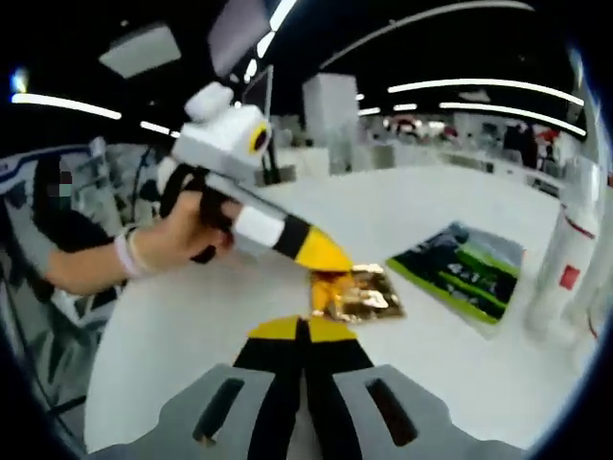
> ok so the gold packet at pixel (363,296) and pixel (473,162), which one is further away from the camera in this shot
pixel (473,162)
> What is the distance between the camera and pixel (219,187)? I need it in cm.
~14.3 cm
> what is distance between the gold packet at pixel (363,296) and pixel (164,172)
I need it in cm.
~193.4 cm
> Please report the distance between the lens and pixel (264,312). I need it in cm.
~13.6 cm
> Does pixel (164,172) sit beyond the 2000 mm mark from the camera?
no
